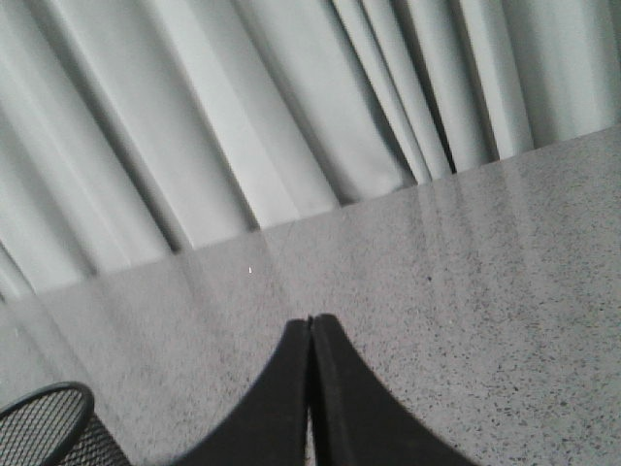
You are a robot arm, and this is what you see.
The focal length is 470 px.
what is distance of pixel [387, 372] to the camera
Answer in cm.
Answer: approx. 34.4 cm
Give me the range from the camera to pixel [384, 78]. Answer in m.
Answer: approx. 0.633 m
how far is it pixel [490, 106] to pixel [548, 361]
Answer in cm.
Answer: approx. 42.0 cm
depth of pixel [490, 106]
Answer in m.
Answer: approx. 0.635 m
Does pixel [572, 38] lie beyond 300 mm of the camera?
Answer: yep
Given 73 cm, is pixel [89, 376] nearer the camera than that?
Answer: yep
